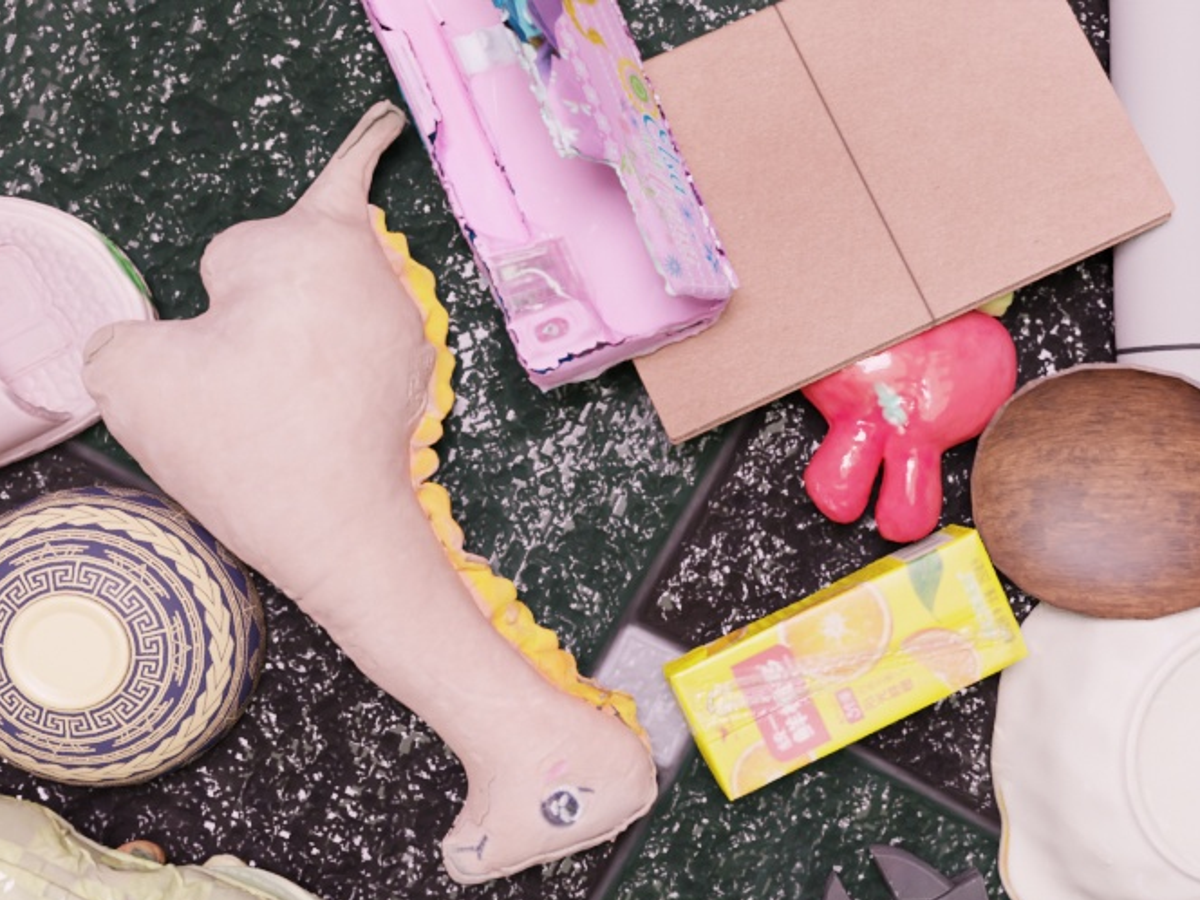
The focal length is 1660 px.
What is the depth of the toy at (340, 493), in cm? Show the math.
Edge pixels: (236, 226), (488, 882)
Actual span ~ 26.3 cm
Span in the image = sqrt((488 - 236)**2 + (882 - 226)**2) = 703 px
Distance = focal length * actual span / span in the image = 1660 * 26.3 / 703 = 62.1 cm
